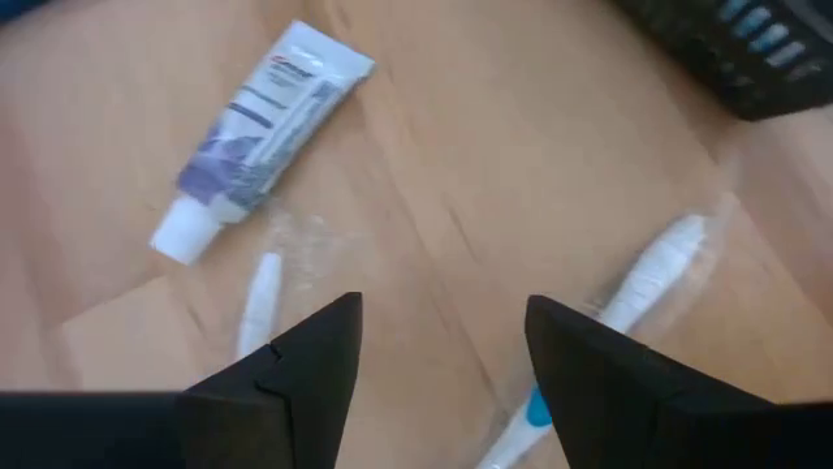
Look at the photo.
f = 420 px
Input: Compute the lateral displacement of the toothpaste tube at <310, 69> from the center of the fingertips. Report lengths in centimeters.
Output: 4.8 cm left
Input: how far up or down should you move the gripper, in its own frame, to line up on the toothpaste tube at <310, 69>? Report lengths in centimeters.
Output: 5.9 cm up
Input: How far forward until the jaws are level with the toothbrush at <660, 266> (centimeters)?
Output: 3.5 cm
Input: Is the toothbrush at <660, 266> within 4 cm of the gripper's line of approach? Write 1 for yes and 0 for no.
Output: 0
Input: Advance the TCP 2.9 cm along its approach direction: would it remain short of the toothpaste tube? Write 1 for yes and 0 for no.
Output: 1
